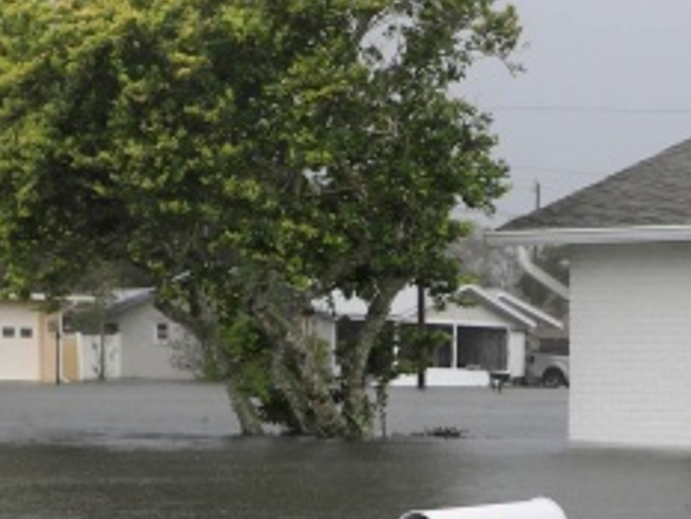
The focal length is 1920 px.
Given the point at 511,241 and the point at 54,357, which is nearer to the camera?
the point at 511,241

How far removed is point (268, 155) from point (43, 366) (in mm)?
39017

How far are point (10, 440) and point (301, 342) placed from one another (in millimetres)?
3884

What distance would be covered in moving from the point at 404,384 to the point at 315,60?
3843cm

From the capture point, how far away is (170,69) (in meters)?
20.8

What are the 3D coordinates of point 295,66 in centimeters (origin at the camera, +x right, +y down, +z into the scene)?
(-53, -205, 2072)

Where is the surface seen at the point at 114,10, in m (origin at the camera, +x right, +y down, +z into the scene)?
(-2.44, -2.65, 20.92)

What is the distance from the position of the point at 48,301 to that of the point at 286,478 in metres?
7.43

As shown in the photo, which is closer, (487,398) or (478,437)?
(478,437)

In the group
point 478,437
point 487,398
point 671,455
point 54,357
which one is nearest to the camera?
point 671,455

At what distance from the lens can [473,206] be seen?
21.9m

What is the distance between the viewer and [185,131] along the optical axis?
20.7 meters

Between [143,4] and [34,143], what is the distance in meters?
1.89

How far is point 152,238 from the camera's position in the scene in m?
22.2

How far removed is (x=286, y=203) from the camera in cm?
2138

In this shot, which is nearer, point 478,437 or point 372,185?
point 372,185

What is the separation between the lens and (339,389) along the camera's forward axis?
23.5 metres

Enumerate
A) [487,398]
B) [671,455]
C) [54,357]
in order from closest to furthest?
[671,455] → [487,398] → [54,357]

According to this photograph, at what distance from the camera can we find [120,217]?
22700 millimetres

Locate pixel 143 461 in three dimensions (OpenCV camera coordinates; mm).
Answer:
(-2042, 2056, 19872)

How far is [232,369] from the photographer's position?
23.6m

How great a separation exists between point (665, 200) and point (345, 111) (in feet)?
12.3

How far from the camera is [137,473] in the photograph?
713 inches
